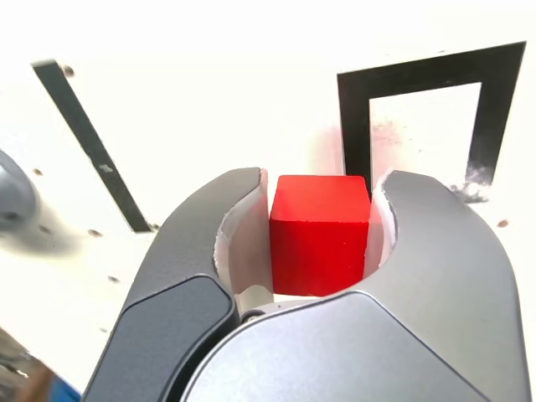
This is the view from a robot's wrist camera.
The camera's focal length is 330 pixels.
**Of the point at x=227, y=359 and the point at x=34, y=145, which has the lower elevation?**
The point at x=34, y=145.

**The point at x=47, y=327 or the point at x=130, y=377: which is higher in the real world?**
The point at x=130, y=377.

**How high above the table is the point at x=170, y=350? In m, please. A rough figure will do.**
0.17 m.

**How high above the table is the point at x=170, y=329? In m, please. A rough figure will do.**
0.17 m.

